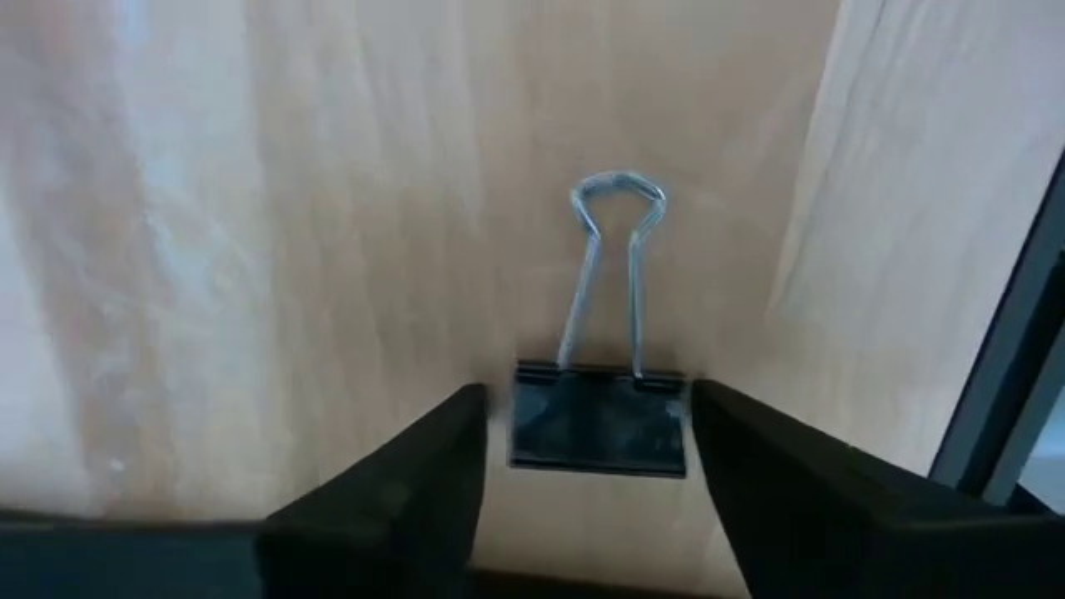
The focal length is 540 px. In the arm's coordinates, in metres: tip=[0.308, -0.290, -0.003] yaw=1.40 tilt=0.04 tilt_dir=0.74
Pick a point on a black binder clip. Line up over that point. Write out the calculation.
Black binder clip: pixel (596, 415)
Going straight down, the gripper lands at: (586, 398)
Gap right in the image ≈ 0.001 m
Gap up in the image ≈ 0.002 m
Image right, in the arm's axes = (cos(yaw), sin(yaw)) = (cos(1.40), sin(1.40)) = (0.170, 0.985)
Image up, in the arm's axes = (-sin(yaw), cos(yaw)) = (-0.985, 0.170)
Move = gap right × image right + gap up × image up = 0.001 × (0.170, 0.985) + 0.002 × (-0.985, 0.170) = (-0.002, 0.001) m
Target = tip + move = (0.308, -0.290) + (-0.002, 0.001) = (0.306, -0.289) m
Distance to move = √((-0.002)² + 0.001²) = 0.002 m
Lined up before the move (within 0.02 m)? 0.002 < 0.02, so yes
